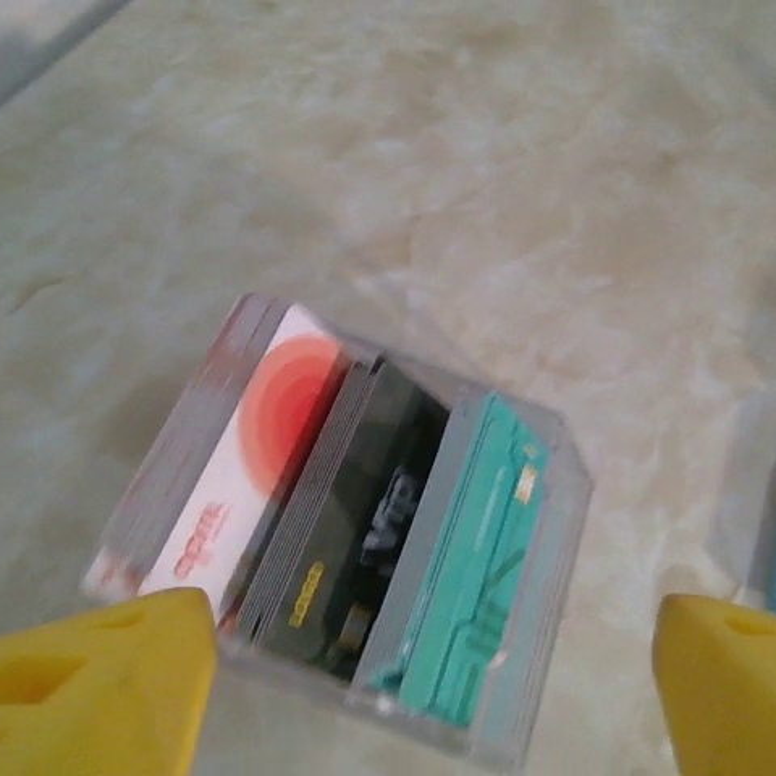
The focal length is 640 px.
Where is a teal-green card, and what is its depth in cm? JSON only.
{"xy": [480, 558], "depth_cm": 18.6}
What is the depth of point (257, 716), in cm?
20.8
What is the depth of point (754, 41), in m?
0.353
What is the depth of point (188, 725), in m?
0.086
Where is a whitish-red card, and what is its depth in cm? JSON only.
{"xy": [238, 469], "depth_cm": 17.0}
